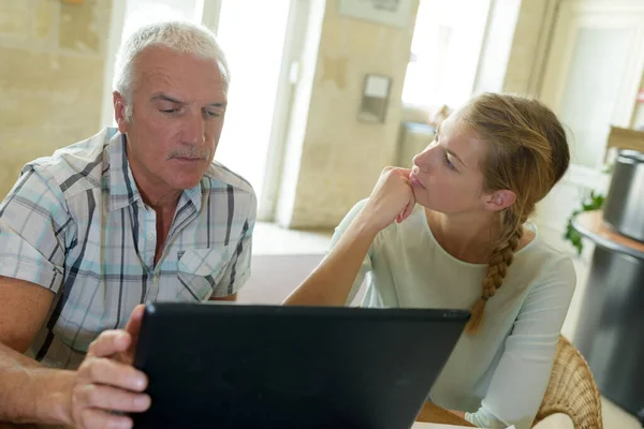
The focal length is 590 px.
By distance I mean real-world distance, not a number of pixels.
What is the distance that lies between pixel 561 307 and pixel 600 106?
425cm

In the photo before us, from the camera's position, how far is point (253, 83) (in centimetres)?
414

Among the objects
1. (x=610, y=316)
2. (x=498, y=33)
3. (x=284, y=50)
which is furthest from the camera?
(x=498, y=33)

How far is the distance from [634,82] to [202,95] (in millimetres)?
4454

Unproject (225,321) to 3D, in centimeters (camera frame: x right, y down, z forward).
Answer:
(-8, 9, 51)

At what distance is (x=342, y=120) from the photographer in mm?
4359

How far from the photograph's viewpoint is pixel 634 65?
15.2ft

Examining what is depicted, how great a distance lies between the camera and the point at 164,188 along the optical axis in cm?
125

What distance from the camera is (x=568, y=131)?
139cm

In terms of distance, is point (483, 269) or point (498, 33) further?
point (498, 33)

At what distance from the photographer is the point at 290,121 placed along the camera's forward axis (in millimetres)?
4344

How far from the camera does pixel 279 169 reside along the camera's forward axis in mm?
4445

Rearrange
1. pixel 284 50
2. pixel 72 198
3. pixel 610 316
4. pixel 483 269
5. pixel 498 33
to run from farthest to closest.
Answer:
pixel 498 33 > pixel 284 50 > pixel 610 316 > pixel 483 269 > pixel 72 198

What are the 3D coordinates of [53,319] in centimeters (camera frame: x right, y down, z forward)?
(-54, 21, 117)

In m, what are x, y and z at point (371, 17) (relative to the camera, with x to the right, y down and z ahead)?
(0.36, -1.41, 4.21)

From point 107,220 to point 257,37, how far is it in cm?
314

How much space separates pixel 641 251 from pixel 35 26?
2934 mm

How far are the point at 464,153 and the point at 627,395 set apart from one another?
1950 millimetres

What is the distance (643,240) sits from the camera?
2498 mm

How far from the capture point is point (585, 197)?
186 inches

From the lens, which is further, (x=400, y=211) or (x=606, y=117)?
(x=606, y=117)

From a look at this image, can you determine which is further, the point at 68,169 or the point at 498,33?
the point at 498,33

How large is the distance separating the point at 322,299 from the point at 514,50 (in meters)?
4.57
